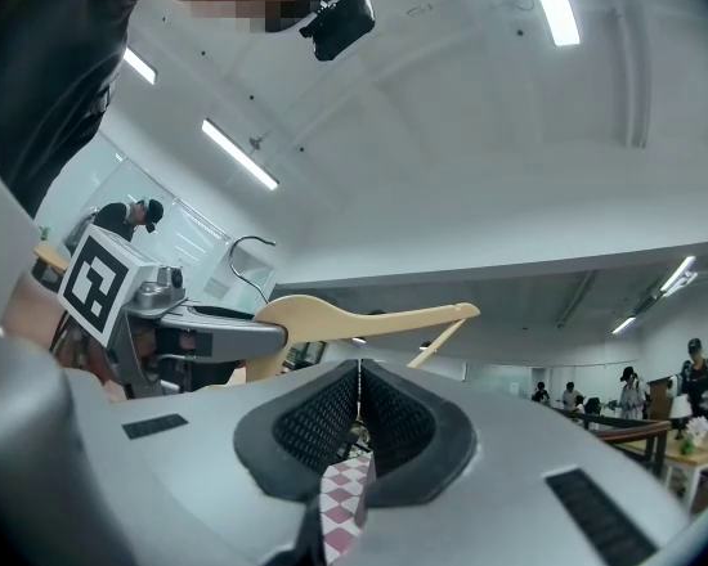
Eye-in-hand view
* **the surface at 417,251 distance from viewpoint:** 6.4 feet
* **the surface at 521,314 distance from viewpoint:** 14.4 feet
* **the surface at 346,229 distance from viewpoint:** 9.8 feet
